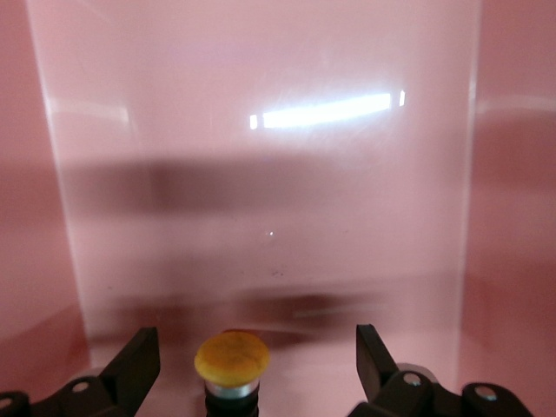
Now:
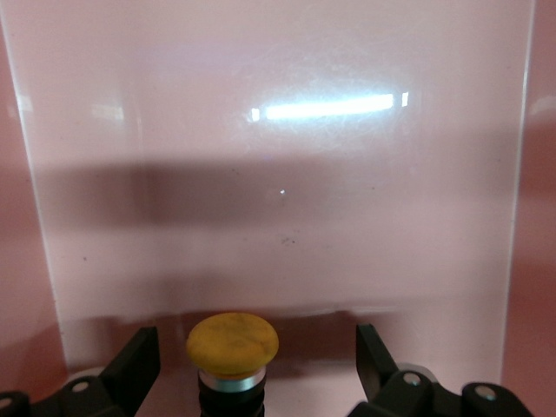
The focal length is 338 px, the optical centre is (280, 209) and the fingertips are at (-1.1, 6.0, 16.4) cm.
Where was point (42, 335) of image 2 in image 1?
[65, 313]
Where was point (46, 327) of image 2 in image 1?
[69, 306]
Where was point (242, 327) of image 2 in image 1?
[240, 345]
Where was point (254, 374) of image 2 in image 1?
[250, 383]
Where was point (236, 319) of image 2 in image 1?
[235, 338]
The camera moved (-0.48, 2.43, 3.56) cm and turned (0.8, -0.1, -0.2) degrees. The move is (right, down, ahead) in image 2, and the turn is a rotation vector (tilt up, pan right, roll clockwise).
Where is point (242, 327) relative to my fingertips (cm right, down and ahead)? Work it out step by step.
Match in image 1: (240, 345)
Lens distortion: small
With the camera's turn undone = (240, 345) rotated by (-0.8, 0.1, 0.2) degrees = (240, 350)
Disparity in y = 350 - 327 = 23 px
Pixels from centre = 350 - 209 = 141 px
Depth = (focal length × move down - pixels from centre × move ahead) / disparity = (338 × 2.43 - 141 × 3.56) / 23 = (821.34 - 501.96) / 23 = 319.38 / 23 = 13.9 cm
Right of the camera = (x - centre x) × depth / focal length = (242 - 280) × 13.9 / 338 = -1.6 cm
Down from the camera = (y - centre y) × depth / focal length = (327 - 209) × 13.9 / 338 = 4.9 cm
From the fingertips = (right, down, depth) - fingertips = (-1.6, 4.9, 13.9) - (-1.1, 6.0, 16.4) = (-0.5, -1.1, -2.5) cm
Between the fingers? maybe
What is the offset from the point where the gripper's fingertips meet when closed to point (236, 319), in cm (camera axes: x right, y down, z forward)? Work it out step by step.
Match in image 1: (235, 338)
Lens distortion: small
With the camera's turn undone = (235, 338) rotated by (-0.8, 0.1, 0.2) degrees = (235, 343)
Disparity in y = 343 - 319 = 24 px
Pixels from centre = 343 - 209 = 134 px
Depth = (focal length × move down - pixels from centre × move ahead) / disparity = (338 × 2.43 - 134 × 3.56) / 24 = (821.34 - 477.04) / 24 = 344.3 / 24 = 14.3 cm
Right of the camera = (x - centre x) × depth / focal length = (236 - 280) × 14.3 / 338 = -1.9 cm
Down from the camera = (y - centre y) × depth / focal length = (319 - 209) × 14.3 / 338 = 4.7 cm
From the fingertips = (right, down, depth) - fingertips = (-1.9, 4.7, 14.3) - (-1.1, 6.0, 16.4) = (-0.8, -1.3, -2.1) cm
Between the fingers? maybe
